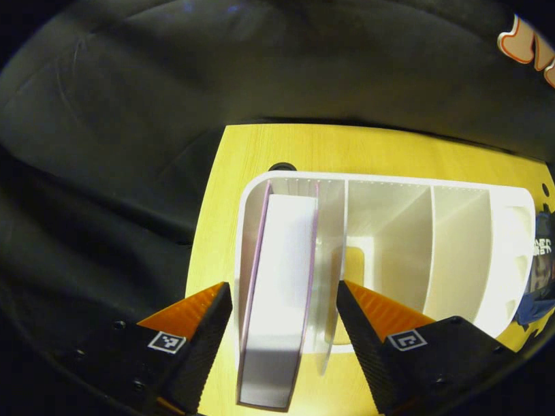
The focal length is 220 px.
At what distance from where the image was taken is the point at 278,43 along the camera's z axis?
16.7 centimetres

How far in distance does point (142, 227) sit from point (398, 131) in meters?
0.583

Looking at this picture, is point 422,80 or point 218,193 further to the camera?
point 218,193

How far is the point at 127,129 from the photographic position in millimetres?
263

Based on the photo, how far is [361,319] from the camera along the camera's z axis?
0.302 ft

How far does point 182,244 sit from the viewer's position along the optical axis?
1.458 ft

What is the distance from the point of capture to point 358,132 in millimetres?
350

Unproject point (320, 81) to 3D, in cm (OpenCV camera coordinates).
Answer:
(5.3, -18.0, 22.7)

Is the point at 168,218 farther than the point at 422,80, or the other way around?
the point at 168,218

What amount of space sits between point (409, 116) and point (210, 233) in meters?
0.378

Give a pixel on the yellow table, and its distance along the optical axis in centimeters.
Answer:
[284,146], 34.7 centimeters

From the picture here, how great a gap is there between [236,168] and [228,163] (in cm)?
1.9

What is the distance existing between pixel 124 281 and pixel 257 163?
0.419 meters

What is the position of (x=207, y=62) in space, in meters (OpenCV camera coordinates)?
(-0.085, -0.193, 0.192)

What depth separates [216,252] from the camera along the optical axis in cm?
29.8

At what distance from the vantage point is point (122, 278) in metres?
0.379

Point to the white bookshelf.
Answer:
(393, 181)

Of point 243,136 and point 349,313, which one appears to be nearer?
point 349,313

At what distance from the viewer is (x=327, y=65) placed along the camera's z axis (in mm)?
197

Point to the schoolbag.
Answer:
(536, 306)

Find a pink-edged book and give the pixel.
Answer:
(277, 289)
